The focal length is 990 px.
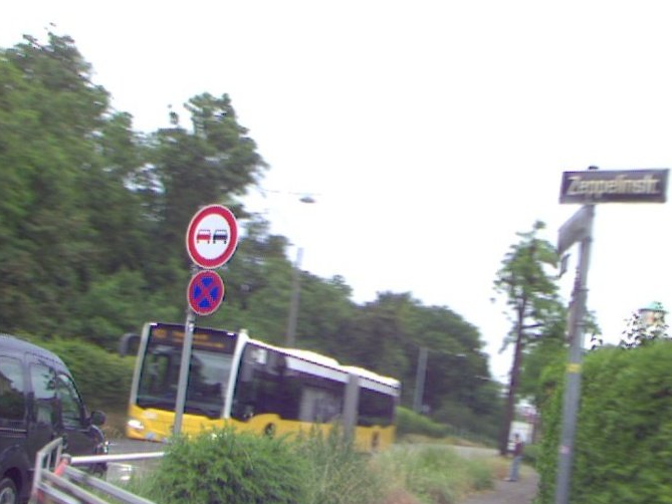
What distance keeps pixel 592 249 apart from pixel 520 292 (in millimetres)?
29453

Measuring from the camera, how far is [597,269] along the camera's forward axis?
19.1ft

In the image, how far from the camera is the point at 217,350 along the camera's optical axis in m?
22.0

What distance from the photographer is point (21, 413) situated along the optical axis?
8994 millimetres

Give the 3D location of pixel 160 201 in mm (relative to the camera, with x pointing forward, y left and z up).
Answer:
(58407, 10165, 2683)

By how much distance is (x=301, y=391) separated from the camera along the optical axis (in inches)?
1148

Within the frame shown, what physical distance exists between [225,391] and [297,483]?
48.5ft

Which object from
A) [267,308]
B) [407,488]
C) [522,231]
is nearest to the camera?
[407,488]

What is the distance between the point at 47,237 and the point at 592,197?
1285 inches

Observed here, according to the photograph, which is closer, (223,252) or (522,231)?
(223,252)

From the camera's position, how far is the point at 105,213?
4573 centimetres

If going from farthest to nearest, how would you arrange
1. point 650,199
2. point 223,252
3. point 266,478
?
1. point 223,252
2. point 266,478
3. point 650,199

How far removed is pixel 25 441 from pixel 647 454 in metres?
5.87

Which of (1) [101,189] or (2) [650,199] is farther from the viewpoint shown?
(1) [101,189]

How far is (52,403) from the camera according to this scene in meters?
9.81

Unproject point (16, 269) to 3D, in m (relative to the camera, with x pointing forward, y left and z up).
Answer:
(34.73, 11.08, -0.66)

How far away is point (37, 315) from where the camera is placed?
1338 inches

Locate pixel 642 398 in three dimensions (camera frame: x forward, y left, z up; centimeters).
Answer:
(581, -181, -84)

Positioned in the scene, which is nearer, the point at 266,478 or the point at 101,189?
the point at 266,478

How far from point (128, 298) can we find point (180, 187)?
22.9ft

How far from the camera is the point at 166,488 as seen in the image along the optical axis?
796cm

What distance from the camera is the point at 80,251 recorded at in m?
39.9

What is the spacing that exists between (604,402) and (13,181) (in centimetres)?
3075
